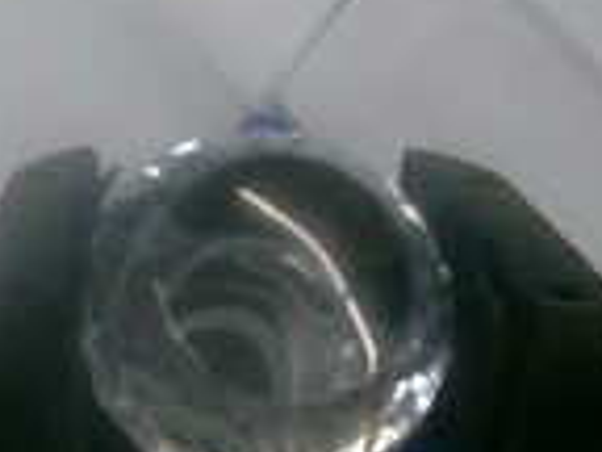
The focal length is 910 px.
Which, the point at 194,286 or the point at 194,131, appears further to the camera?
the point at 194,131

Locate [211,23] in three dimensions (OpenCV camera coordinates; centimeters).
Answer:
(-1.9, -4.2, 18.5)

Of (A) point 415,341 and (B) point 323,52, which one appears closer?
(A) point 415,341

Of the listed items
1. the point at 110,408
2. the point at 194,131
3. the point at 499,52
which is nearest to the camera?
the point at 110,408

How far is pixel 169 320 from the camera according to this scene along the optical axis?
89 millimetres

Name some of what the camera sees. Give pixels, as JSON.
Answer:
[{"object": "clear cut-glass lens", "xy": [261, 320]}]

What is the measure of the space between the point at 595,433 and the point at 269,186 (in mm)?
37

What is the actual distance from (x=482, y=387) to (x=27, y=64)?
119 mm

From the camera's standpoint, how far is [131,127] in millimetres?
172

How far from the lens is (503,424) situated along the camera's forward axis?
0.084 meters

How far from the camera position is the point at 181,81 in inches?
7.02

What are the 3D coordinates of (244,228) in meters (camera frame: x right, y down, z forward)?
(-0.006, 0.000, 0.092)

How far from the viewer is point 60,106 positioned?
0.556 feet

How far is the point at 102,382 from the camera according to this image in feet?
0.279

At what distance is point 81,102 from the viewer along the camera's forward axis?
6.72 inches

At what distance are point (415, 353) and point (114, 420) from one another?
0.096 feet

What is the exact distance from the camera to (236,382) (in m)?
0.089
